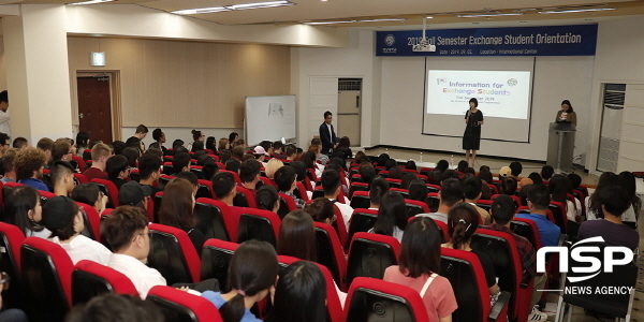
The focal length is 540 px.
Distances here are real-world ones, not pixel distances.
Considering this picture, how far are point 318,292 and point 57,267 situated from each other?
119cm

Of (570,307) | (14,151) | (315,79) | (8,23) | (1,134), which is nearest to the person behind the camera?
(570,307)

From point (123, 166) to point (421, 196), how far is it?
2744 millimetres

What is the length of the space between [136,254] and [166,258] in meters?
0.31

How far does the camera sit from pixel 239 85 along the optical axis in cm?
1282

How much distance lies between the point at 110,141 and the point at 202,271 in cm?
963

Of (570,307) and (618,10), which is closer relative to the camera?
(570,307)

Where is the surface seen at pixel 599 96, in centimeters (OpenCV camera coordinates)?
(584, -137, 1127)

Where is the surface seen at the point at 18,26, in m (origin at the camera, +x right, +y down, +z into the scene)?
(-4.37, -1.94, 7.72)

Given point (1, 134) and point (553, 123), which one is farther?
point (553, 123)

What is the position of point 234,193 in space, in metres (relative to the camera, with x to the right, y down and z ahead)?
(-0.70, 0.26, 4.31)

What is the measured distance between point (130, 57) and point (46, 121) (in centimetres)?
355

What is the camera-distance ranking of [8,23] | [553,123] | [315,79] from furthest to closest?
1. [315,79]
2. [553,123]
3. [8,23]

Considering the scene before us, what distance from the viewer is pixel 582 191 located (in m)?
6.88

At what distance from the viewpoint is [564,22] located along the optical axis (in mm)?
11305

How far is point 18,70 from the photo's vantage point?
7898mm

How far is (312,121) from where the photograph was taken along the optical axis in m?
13.8

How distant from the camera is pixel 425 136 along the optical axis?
47.0ft

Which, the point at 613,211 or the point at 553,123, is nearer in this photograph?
the point at 613,211

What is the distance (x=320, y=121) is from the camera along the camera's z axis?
45.5ft

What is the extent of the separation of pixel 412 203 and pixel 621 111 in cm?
842

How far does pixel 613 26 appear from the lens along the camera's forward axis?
10805 millimetres

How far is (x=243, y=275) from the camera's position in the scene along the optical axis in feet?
6.60
